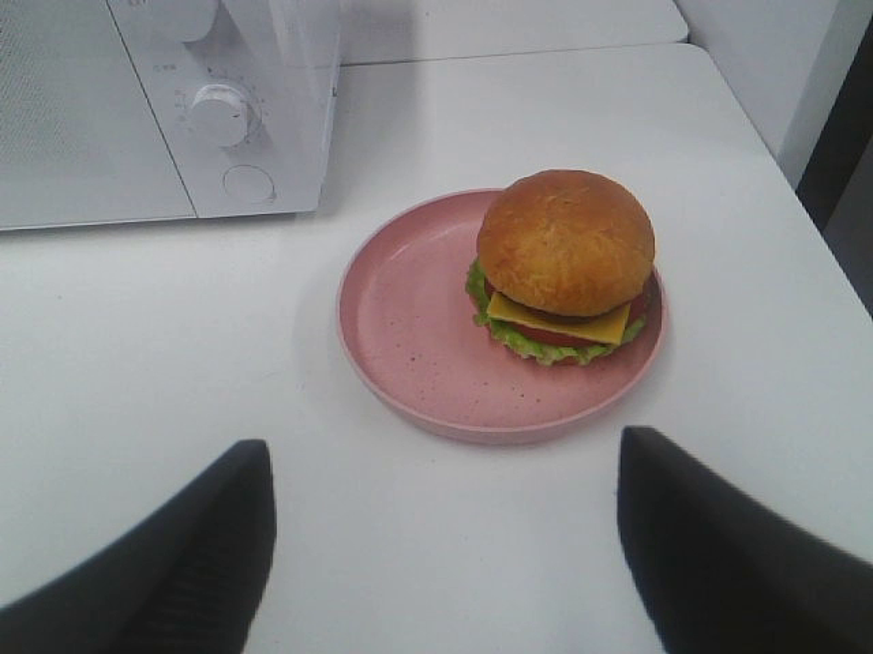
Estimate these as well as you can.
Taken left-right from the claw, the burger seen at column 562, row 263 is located 2.7 inches right.
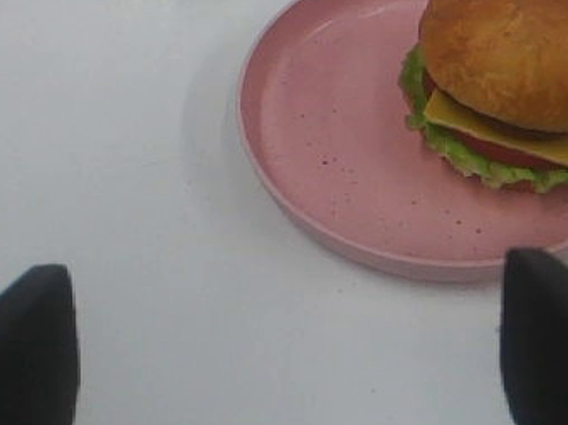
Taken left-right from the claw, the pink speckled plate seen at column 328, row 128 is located 1.1 inches right.
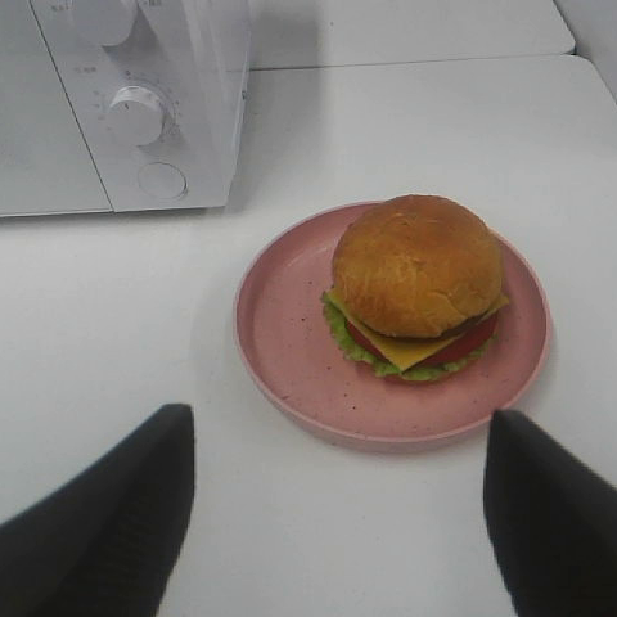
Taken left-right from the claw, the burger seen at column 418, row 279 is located 1.6 inches right.
